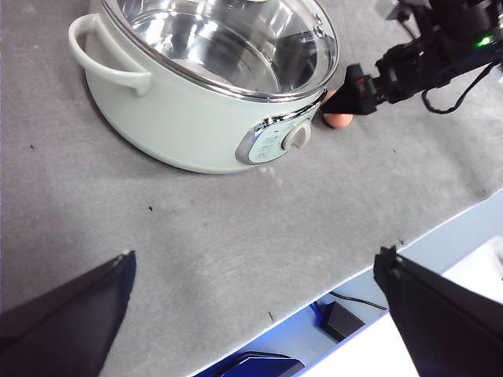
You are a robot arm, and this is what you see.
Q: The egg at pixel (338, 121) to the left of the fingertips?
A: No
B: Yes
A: A
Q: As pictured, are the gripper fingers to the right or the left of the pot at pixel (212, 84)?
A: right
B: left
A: A
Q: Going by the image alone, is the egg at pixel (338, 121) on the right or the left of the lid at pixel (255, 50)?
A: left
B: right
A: B
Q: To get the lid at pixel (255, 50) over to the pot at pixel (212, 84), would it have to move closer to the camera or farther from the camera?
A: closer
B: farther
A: A
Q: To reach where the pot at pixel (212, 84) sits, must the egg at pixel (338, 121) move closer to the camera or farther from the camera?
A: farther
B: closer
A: B
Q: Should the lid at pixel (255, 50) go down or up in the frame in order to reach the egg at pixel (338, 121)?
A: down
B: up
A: A
